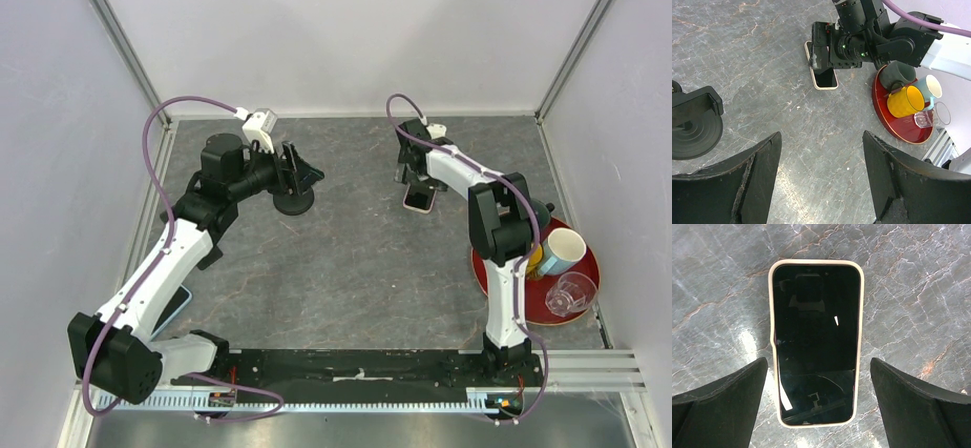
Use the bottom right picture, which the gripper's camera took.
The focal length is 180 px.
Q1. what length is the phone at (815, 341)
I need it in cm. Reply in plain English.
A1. Maybe 15.1 cm.

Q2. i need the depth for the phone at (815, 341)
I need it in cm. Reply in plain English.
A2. Maybe 15.7 cm.

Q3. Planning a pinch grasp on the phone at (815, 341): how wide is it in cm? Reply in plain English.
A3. Around 7.7 cm across.

